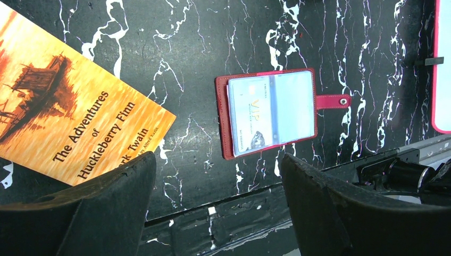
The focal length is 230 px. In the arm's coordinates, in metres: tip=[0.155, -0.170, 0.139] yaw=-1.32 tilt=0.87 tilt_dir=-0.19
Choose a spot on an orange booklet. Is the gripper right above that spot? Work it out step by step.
Orange booklet: pixel (69, 106)
Where the gripper would land: (169, 134)
Gap right in the picture ≈ -0.092 m
Gap up in the picture ≈ 0.032 m
Picture right, in the arm's axes = (cos(yaw), sin(yaw)) = (cos(-1.32), sin(-1.32)) = (0.248, -0.969)
Picture up, in the arm's axes = (-sin(yaw), cos(yaw)) = (0.969, 0.248)
Move = gap right · picture right + gap up · picture up = -0.092 · (0.248, -0.969) + 0.032 · (0.969, 0.248) = (0.008, 0.097) m
New position = tip + move = (0.155, -0.170) + (0.008, 0.097) = (0.163, -0.073) m
Length of the move = √(0.008² + 0.097²) = 0.097 m
Lined up (within 0.02 m)? 0.097 ≥ 0.02, so no
